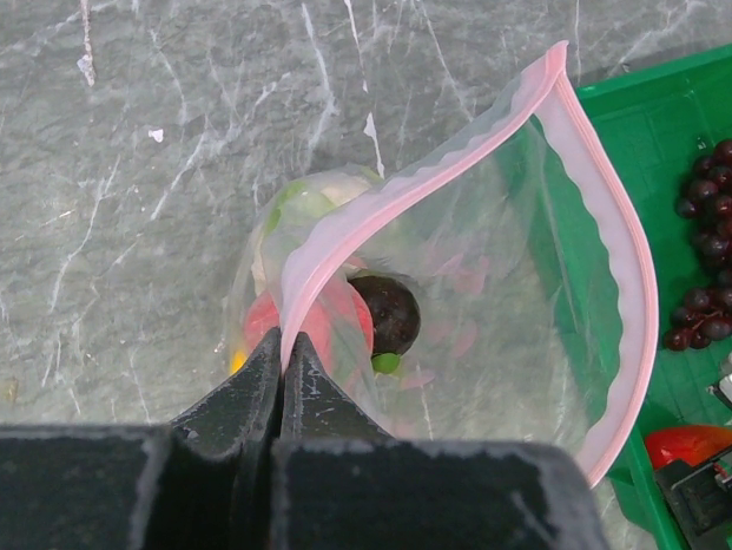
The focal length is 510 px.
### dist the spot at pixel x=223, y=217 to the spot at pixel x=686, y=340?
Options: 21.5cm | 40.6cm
40.6cm

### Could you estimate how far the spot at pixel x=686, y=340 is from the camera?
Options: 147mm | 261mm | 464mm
464mm

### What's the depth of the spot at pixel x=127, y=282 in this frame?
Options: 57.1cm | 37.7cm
37.7cm

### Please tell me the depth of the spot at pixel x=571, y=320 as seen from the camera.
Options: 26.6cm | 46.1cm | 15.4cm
46.1cm

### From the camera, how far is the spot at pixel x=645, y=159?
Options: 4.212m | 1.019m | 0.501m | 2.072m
0.501m

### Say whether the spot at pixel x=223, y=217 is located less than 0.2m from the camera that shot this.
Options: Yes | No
No

